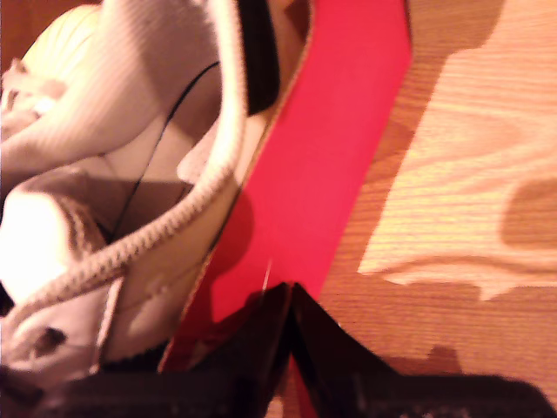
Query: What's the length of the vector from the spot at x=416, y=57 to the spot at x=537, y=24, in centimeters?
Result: About 5.2 centimeters, straight-line.
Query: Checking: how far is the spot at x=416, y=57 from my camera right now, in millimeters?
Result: Somewhere near 190 millimeters.
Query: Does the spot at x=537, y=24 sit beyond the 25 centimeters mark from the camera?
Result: No.
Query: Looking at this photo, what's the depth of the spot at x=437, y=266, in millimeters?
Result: Roughly 157 millimeters from the viewpoint.
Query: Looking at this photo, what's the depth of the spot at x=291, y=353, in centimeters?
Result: About 11.8 centimeters.
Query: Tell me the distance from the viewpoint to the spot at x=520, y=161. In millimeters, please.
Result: Looks like 159 millimeters.
